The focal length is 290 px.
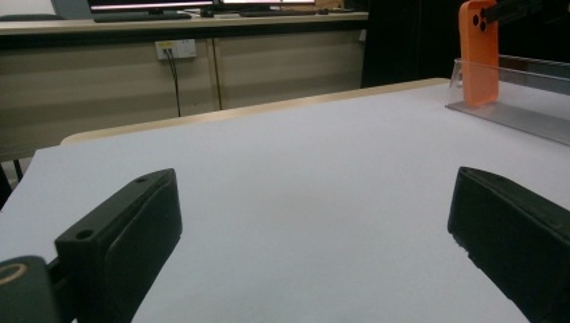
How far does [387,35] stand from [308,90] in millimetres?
544

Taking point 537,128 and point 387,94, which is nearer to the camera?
point 537,128

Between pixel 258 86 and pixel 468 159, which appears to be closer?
pixel 468 159

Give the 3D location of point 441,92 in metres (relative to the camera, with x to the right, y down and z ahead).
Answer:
(0.285, -0.127, 0.531)

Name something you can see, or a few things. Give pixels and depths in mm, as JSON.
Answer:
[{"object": "tray", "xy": [523, 108], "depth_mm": 370}, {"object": "case", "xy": [479, 54], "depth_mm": 441}]

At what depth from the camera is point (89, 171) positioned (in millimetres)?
304

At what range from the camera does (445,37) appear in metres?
1.252

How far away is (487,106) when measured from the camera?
0.410 meters

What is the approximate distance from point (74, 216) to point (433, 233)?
29.2 cm

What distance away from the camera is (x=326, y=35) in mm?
1649

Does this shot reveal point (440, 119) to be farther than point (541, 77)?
Yes

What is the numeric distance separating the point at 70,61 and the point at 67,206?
3.949 ft

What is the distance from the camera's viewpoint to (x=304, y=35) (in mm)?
1590

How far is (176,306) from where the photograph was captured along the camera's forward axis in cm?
17.3

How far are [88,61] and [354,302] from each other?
4.614ft

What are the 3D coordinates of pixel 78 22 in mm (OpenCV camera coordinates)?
(-917, -617, 1281)

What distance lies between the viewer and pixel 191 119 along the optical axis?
490mm

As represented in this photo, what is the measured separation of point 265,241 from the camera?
21.8 centimetres
